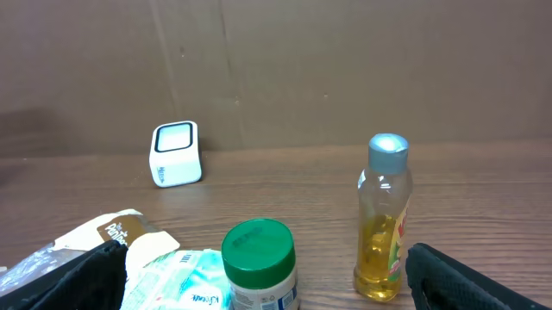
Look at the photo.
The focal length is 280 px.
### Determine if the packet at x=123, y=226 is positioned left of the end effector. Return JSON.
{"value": true}

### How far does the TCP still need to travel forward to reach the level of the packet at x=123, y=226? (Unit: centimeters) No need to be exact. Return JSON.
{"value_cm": 22}

